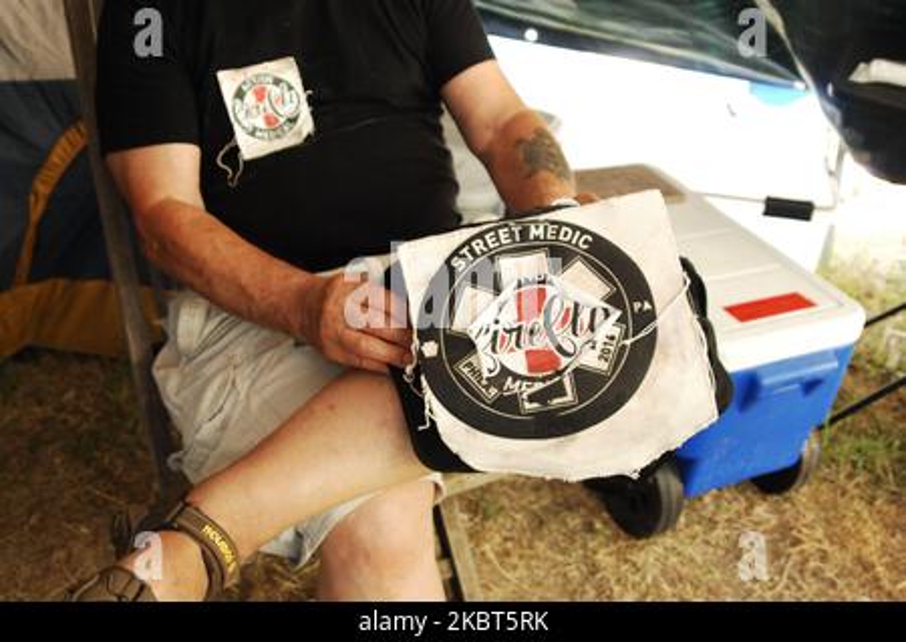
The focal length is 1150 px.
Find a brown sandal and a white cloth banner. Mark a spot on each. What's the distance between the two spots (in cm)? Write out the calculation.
Brown sandal: pixel (180, 524), depth: about 128.2 cm
White cloth banner: pixel (560, 341), depth: about 129.0 cm
Gap across the image: about 47.0 cm
Depth gap = 129.0 - 128.2 = 0.8 cm
Distance = sqrt(gap across the image^2 + depth gap^2) = sqrt(47.0^2 + 0.8^2) = 47.0 cm
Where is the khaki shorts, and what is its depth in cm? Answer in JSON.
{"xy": [240, 399], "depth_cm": 145.2}
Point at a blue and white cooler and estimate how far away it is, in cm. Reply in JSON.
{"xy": [758, 355], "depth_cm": 169.4}
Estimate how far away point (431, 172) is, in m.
1.683
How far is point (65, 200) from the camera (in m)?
2.234
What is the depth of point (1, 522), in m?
2.015
